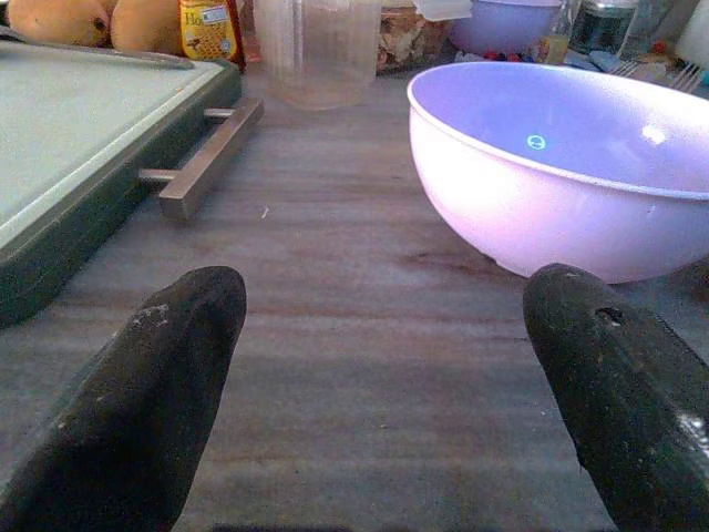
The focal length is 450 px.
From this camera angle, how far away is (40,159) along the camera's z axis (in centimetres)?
19.7

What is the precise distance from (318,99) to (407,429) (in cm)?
26.1

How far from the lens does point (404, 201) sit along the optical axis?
228mm

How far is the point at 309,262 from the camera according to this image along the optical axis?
0.183 meters

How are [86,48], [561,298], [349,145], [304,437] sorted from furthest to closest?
[86,48], [349,145], [304,437], [561,298]

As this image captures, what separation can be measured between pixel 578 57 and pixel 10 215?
1.744 ft

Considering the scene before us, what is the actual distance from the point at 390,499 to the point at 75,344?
0.358 feet

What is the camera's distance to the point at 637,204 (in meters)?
0.121

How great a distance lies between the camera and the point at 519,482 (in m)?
0.120

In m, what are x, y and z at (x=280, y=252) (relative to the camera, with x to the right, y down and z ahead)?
(-0.033, -0.007, 0.187)

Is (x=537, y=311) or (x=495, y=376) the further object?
(x=495, y=376)

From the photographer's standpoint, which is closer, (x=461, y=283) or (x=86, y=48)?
(x=461, y=283)

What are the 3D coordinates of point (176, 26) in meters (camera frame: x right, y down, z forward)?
(-0.157, -0.207, 0.376)

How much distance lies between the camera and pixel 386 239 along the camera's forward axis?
0.200 m

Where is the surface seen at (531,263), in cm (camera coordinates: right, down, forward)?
(5.9, -0.2, 15.5)

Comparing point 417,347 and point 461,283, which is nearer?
point 417,347

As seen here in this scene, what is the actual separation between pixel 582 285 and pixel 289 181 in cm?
17.8

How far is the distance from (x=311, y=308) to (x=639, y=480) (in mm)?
117

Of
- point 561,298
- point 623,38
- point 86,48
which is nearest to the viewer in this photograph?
point 561,298

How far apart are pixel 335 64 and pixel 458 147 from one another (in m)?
0.212

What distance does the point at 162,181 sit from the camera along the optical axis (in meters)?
0.203

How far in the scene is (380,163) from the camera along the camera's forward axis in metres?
0.261

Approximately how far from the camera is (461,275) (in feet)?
0.607
